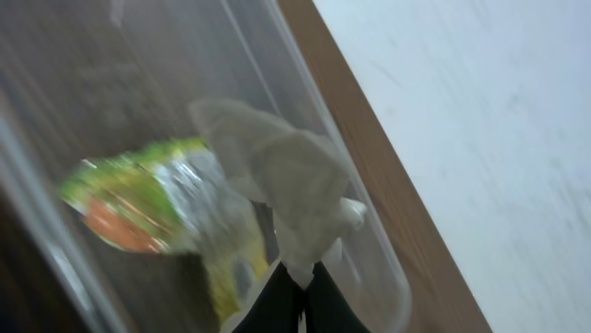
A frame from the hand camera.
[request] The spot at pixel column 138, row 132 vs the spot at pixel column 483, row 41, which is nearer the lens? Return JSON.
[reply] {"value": "spot at pixel column 138, row 132"}
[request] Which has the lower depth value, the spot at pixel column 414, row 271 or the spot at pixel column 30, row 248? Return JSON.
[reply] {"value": "spot at pixel column 30, row 248"}
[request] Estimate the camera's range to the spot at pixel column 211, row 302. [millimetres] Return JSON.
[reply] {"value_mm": 203}
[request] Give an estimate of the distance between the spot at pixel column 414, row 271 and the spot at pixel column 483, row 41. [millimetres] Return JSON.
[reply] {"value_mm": 244}
